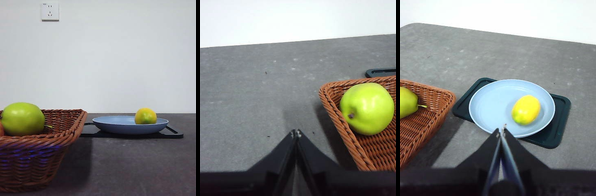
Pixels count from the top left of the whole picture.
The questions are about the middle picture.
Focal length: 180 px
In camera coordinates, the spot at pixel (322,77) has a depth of 47.0 centimetres.
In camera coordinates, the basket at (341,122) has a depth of 22.7 centimetres.
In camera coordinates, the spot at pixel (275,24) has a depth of 68.5 centimetres.
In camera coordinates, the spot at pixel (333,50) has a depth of 63.4 centimetres.
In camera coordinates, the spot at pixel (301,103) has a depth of 37.3 centimetres.
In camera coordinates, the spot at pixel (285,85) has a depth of 43.4 centimetres.
